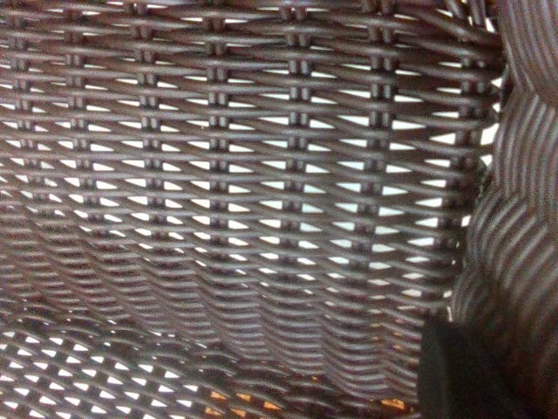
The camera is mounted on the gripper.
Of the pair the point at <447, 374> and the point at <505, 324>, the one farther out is the point at <505, 324>.
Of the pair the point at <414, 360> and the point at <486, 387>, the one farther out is the point at <414, 360>.
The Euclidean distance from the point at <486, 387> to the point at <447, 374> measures 0.008 m.
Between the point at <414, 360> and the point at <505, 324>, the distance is 0.065 m.
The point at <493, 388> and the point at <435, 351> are 0.020 m apart.
